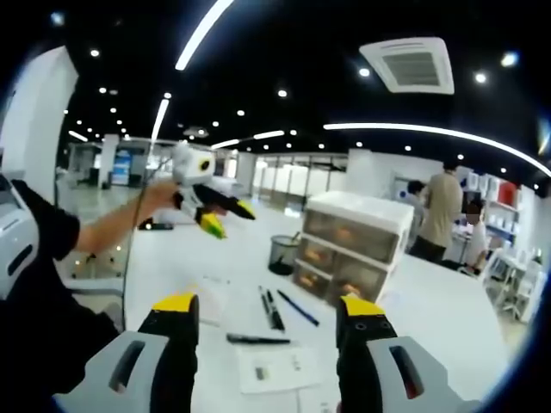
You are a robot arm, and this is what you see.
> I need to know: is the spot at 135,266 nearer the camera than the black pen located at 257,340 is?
no
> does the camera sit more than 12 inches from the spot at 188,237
yes
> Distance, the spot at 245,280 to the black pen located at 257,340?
8.0 inches
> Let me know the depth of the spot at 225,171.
192.1 inches
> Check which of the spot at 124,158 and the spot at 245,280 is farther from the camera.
the spot at 124,158
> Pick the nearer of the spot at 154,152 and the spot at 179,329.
the spot at 179,329
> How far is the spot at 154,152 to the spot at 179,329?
237.5 inches
